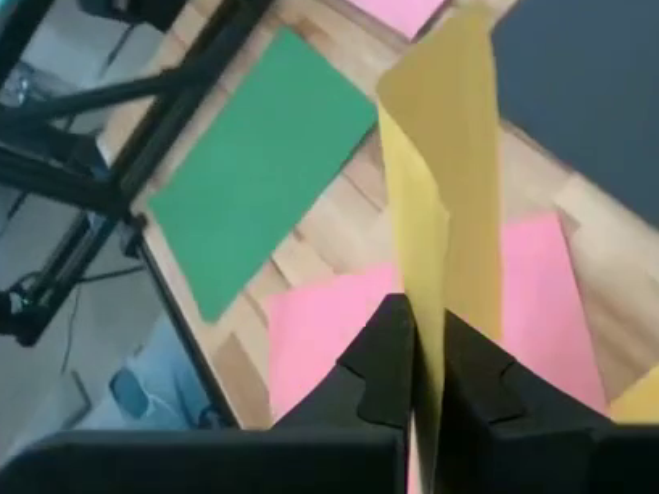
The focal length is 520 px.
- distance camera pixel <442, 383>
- 7.7 centimetres.
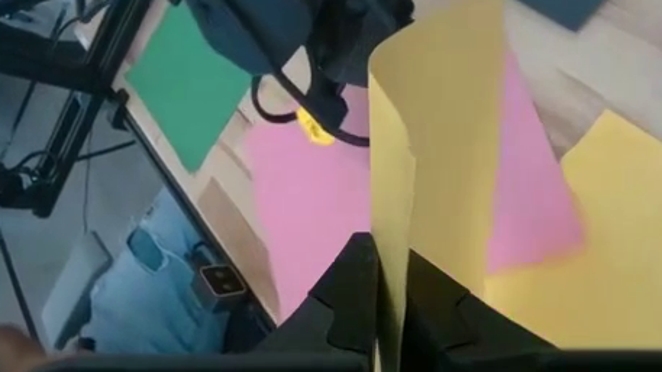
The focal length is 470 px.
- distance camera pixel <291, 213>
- 50.9 centimetres.
